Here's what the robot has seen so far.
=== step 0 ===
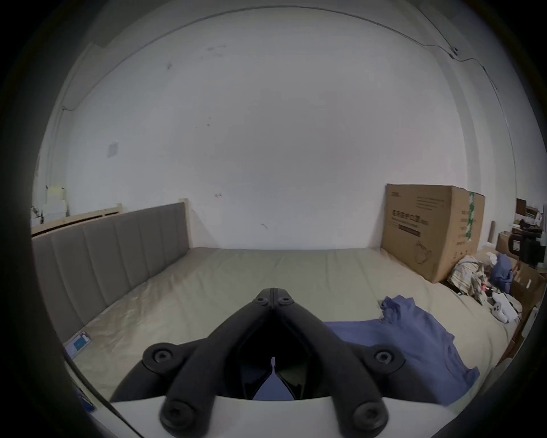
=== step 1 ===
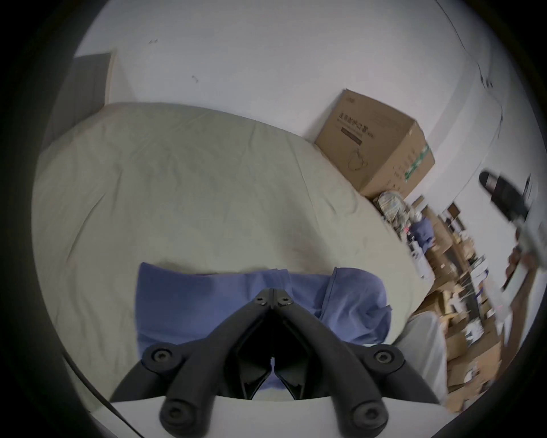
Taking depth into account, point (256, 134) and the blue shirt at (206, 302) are 28.4 inches apart.
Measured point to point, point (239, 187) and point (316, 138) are 40.1 inches apart.
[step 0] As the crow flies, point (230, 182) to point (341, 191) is 30.5 inches.
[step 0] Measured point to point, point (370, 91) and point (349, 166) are 28.5 inches apart.
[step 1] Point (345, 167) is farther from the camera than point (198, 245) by 24.9 inches.
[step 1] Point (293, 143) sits 33.1 inches from the camera.
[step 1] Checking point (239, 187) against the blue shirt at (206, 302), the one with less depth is the blue shirt at (206, 302).
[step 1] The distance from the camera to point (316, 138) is 44.0 inches.
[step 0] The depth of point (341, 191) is 41.7 inches.
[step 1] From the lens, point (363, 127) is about 29.0 inches away.
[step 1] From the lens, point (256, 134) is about 27.1 inches away.
